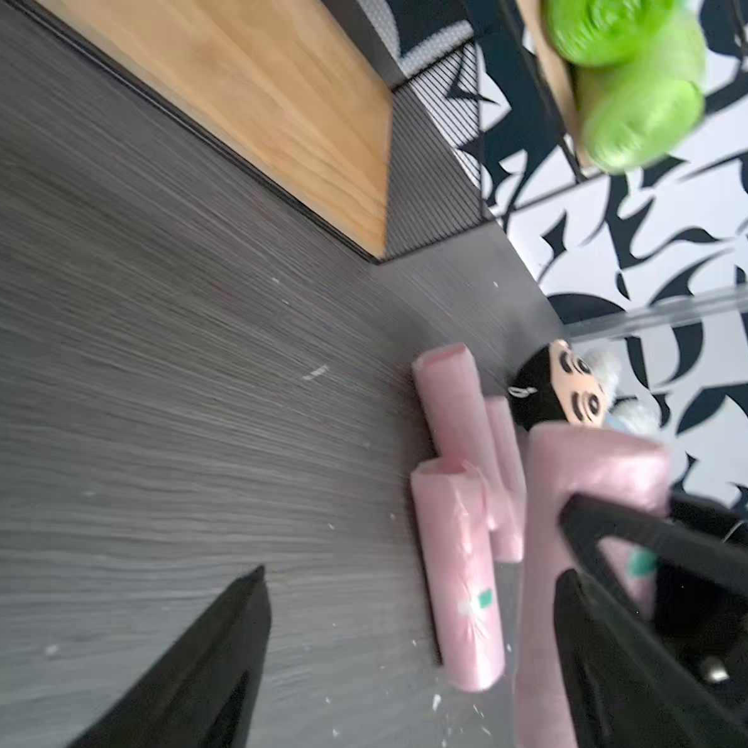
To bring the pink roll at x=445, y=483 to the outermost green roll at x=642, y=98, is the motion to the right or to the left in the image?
right
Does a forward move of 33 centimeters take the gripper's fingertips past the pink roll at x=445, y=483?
yes
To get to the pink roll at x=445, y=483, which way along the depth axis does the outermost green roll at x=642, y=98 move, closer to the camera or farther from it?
farther
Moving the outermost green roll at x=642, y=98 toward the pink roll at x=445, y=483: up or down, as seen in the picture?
down
